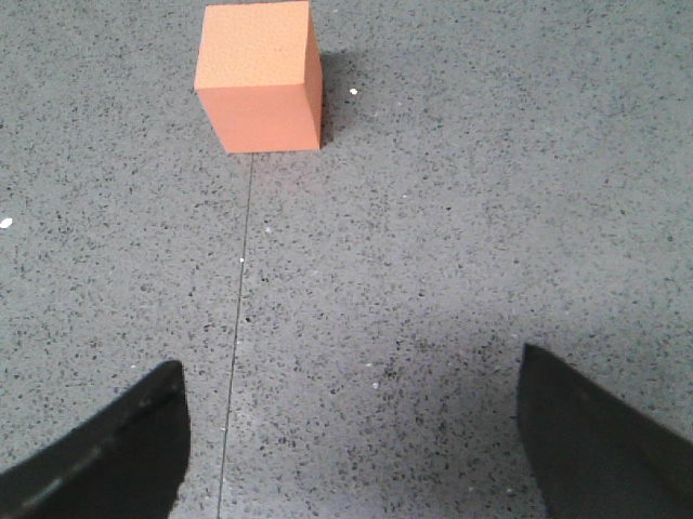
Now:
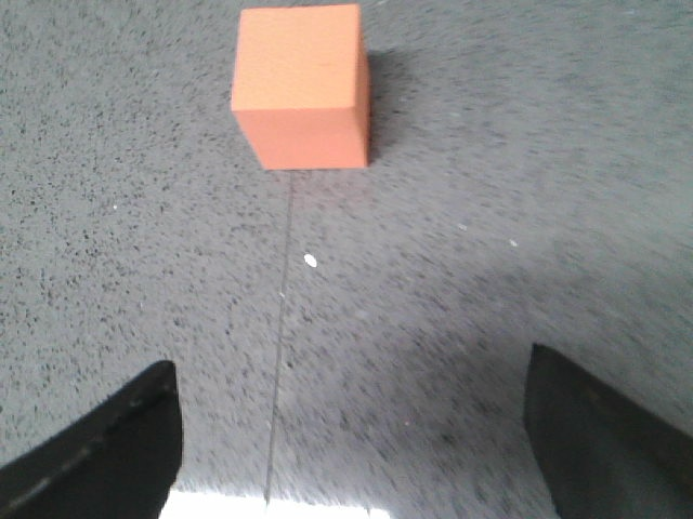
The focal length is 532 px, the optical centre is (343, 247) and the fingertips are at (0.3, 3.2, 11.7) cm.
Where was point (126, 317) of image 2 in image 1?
[94, 285]
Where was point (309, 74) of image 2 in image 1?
[265, 57]
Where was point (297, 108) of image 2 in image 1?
[253, 86]
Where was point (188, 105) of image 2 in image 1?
[158, 100]
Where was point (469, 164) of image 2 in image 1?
[411, 144]
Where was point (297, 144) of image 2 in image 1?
[255, 124]
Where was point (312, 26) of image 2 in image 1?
[268, 18]
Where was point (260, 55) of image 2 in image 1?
[221, 43]
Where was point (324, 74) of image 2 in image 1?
[278, 57]
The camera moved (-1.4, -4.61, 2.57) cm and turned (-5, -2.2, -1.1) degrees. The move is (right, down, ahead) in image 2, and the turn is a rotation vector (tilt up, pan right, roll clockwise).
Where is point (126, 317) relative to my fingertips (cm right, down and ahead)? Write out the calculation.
In image 1: (94, 285)
Lens distortion: small
Corrected for the turn = (94, 285) rotated by (5, 2.2, 1.1) degrees = (119, 234)
Parallax in y = 234 - 317 = -83 px
Pixels from centre = 234 - 247 = -13 px
Depth = (focal length * move down - pixels from centre * move ahead) / parallax = (532 * (-4.61) - (-13) * 2.57) / (-83) = (-2452.52 - (-33.41)) / (-83) = -2419.11 / (-83) = 29.1 cm
Right of the camera = (x - centre x) * depth / focal length = (126 - 343) * 29.1 / 532 = -11.9 cm
Down from the camera = (y - centre y) * depth / focal length = (317 - 247) * 29.1 / 532 = 3.8 cm
From the fingertips = (right, down, depth) - fingertips = (-11.9, 3.8, 29.1) - (0.3, 3.2, 11.7) = (-12.2, 0.6, 17.4) cm
Between the fingers? no
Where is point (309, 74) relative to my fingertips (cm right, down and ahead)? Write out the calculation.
In image 1: (265, 57)
Lens distortion: small
Corrected for the turn = (265, 57) rotated by (5, 2.2, 1.1) degrees = (288, 3)
Parallax in y = 3 - 74 = -71 px
Pixels from centre = 3 - 247 = -244 px
Depth = (focal length * move down - pixels from centre * move ahead) / parallax = (532 * (-4.61) - (-244) * 2.57) / (-71) = (-2452.52 - (-627.08)) / (-71) = -1825.44 / (-71) = 25.7 cm
Right of the camera = (x - centre x) * depth / focal length = (309 - 343) * 25.7 / 532 = -1.6 cm
Down from the camera = (y - centre y) * depth / focal length = (74 - 247) * 25.7 / 532 = -8.4 cm
From the fingertips = (right, down, depth) - fingertips = (-1.6, -8.4, 25.7) - (0.3, 3.2, 11.7) = (-1.9, -11.6, 14.0) cm
Between the fingers? no
